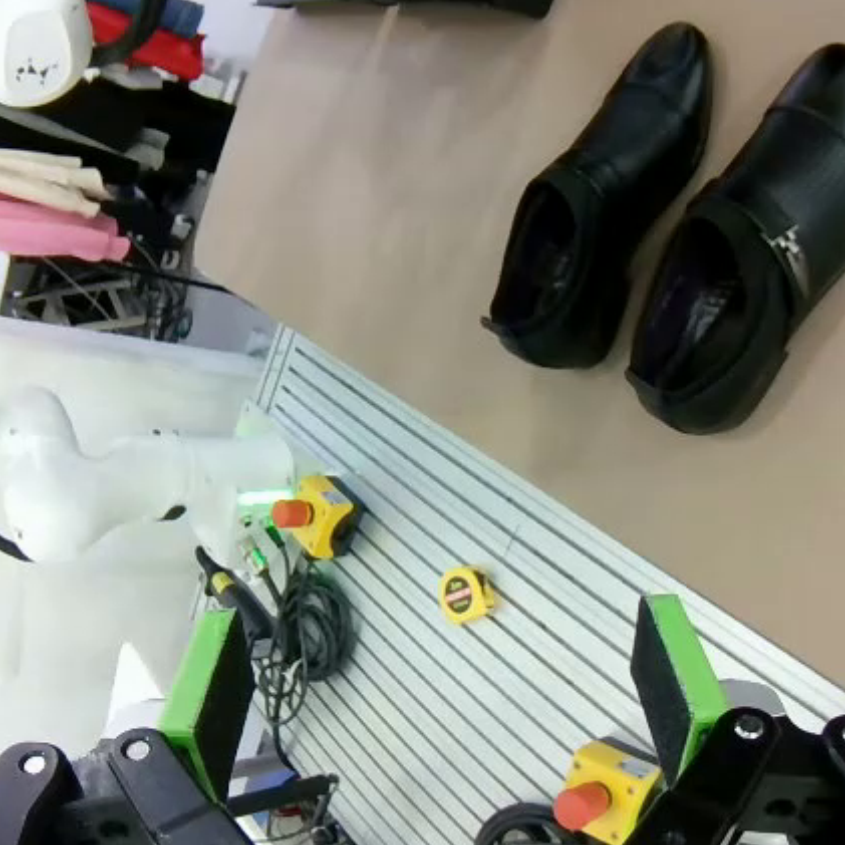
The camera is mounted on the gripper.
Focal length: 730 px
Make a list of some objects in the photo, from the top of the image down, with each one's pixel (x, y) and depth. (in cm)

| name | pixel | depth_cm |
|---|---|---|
| red cloth | [171, 53] | 163.1 |
| black leather shoe | [560, 298] | 46.0 |
| yellow tape measure | [466, 595] | 75.4 |

